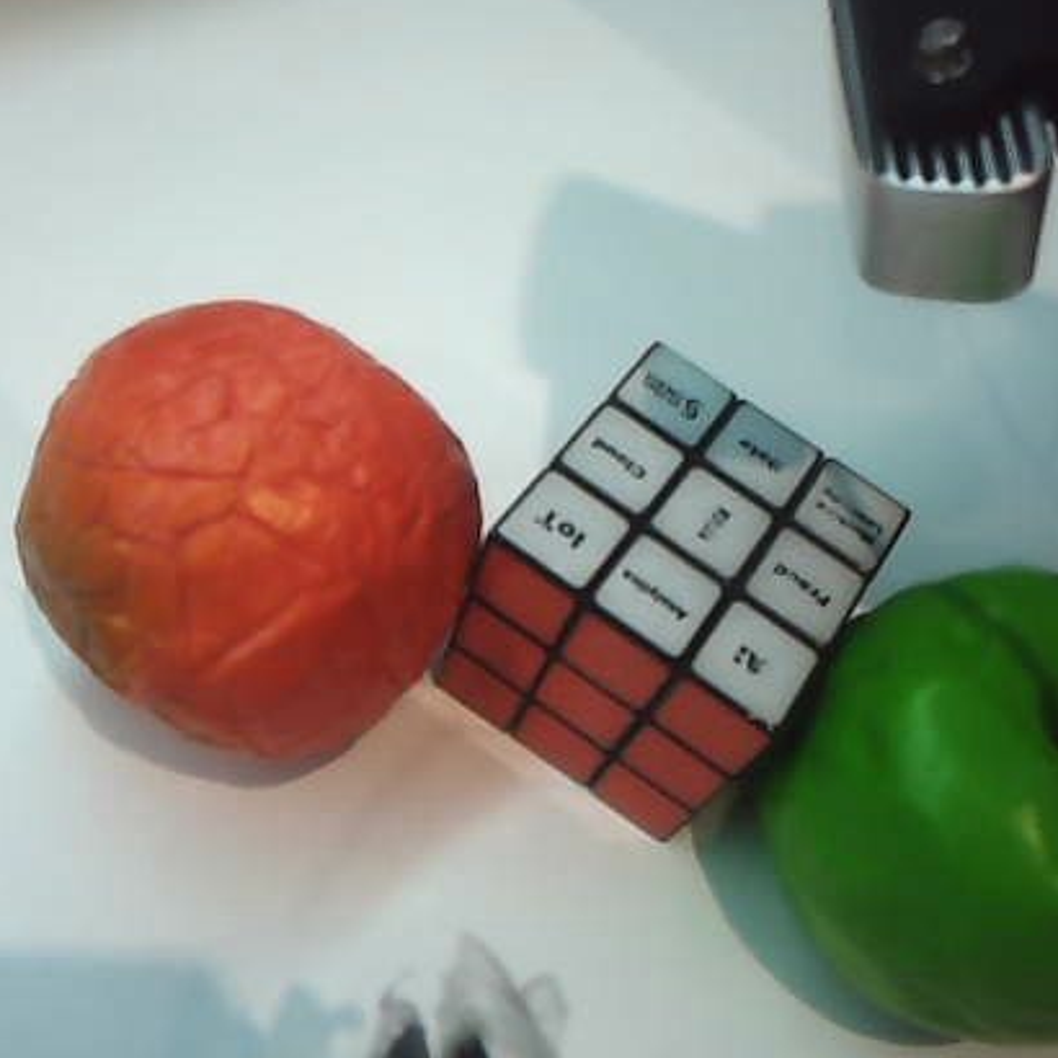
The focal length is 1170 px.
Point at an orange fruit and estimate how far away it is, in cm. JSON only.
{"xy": [249, 522], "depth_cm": 16.7}
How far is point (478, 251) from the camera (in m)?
0.293
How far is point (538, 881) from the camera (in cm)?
22.2
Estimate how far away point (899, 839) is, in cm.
18.6
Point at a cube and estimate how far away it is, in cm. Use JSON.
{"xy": [661, 594], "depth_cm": 19.0}
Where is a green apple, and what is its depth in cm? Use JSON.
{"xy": [1010, 806], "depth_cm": 18.0}
